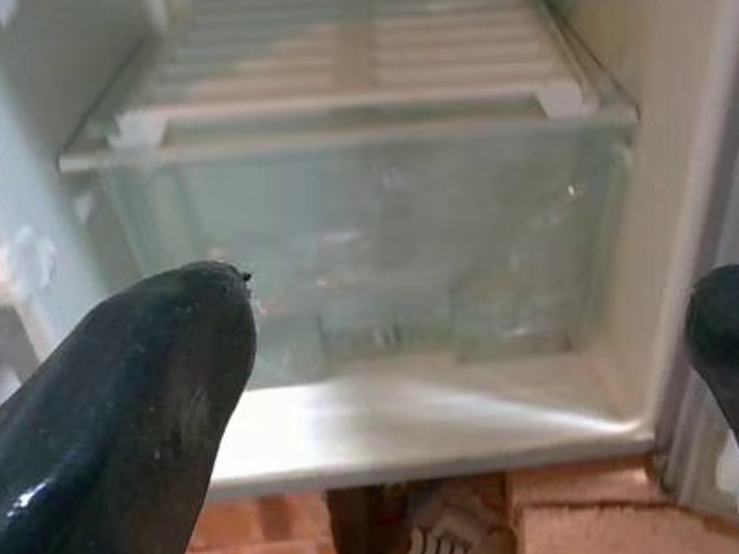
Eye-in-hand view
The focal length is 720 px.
<question>Range to the spot at pixel <271, 171>?</question>
<answer>Roughly 48.4 centimeters.</answer>
<question>I want to know how far the spot at pixel <697, 456> is from the camera.</question>
<answer>Roughly 47.0 centimeters.</answer>
<question>What's the depth of the spot at pixel <192, 120> in this frame?</question>
<answer>Roughly 46.3 centimeters.</answer>
<question>How far away from the viewer does the spot at pixel <419, 71> sit?</question>
<answer>Roughly 48.2 centimeters.</answer>
<question>Find the distance between the spot at pixel <727, 171> and the camera.</question>
<answer>Roughly 37.0 centimeters.</answer>
<question>Along the viewing direction, how far away is the spot at pixel <335, 227>?</question>
<answer>Roughly 51.5 centimeters.</answer>
<question>From the camera, how far is the spot at pixel <509, 433>?</question>
<answer>Roughly 54.5 centimeters.</answer>
